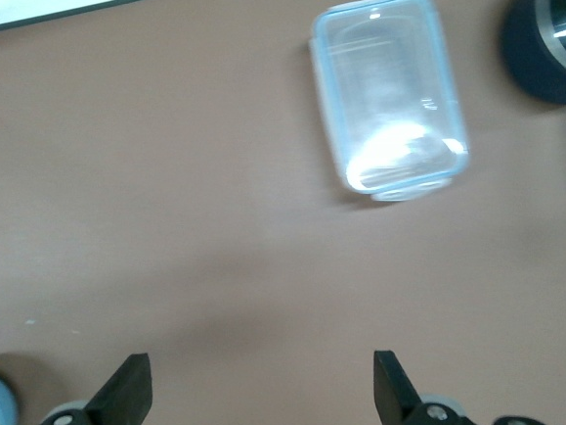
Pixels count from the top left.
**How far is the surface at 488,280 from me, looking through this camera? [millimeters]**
Approx. 475 mm.

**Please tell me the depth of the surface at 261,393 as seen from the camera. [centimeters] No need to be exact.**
Approx. 47 cm.

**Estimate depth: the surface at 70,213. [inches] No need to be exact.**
Approx. 19 in.

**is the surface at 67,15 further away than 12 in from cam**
Yes.

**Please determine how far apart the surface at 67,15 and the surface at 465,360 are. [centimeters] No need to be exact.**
Approx. 67 cm.

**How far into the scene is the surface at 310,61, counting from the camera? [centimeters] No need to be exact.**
Approx. 48 cm.

